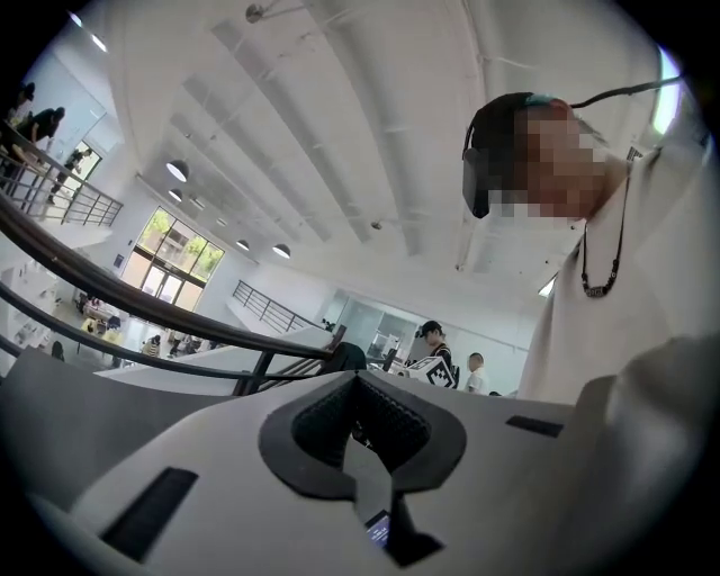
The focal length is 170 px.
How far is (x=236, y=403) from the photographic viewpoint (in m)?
0.060

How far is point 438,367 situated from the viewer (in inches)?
12.08

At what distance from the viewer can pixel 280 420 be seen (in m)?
0.055

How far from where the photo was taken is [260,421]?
5.2 centimetres

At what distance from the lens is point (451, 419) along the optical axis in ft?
0.184

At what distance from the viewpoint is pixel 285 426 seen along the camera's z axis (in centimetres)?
5.2

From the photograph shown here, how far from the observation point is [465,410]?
60 mm

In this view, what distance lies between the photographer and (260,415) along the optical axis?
5.6cm
